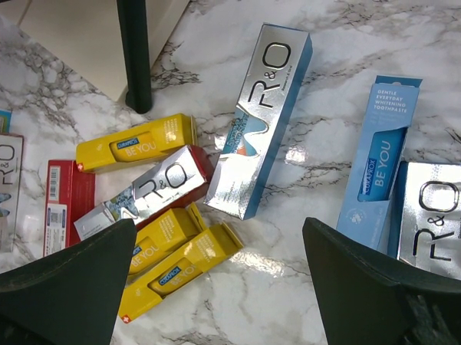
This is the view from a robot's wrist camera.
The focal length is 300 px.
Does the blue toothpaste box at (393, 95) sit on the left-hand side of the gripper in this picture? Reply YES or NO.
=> NO
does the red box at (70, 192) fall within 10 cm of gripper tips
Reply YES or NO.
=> NO
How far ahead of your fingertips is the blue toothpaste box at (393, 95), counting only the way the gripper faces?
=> The blue toothpaste box at (393, 95): 13.7 cm.
